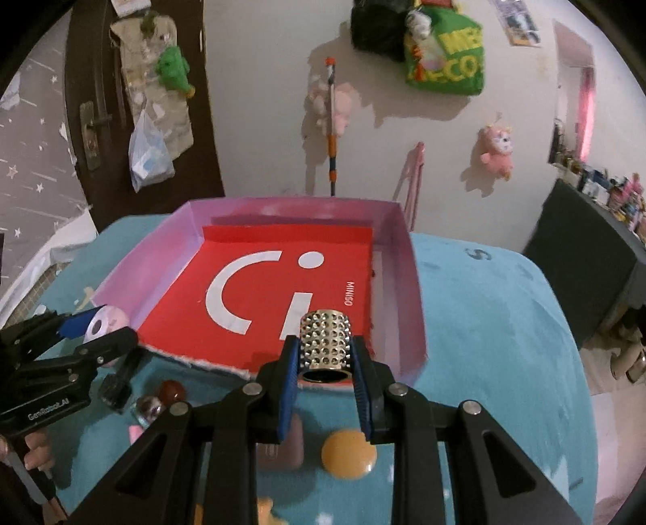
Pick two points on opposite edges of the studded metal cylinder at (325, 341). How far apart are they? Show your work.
Actual size ~ 3.8 cm
Opposite edges: (325, 309), (325, 383)
Size in pixels = 383 - 309 = 74 px
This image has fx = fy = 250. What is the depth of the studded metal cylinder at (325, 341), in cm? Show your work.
Depth = focal length * actual size / size in pixels = 250 * 3.8 / 74 = 12.8 cm
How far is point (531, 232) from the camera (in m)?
1.004
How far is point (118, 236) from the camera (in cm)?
42.6
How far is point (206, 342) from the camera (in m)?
0.224
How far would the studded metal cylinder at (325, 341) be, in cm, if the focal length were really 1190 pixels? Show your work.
Depth = focal length * actual size / size in pixels = 1190 * 3.8 / 74 = 61.1 cm
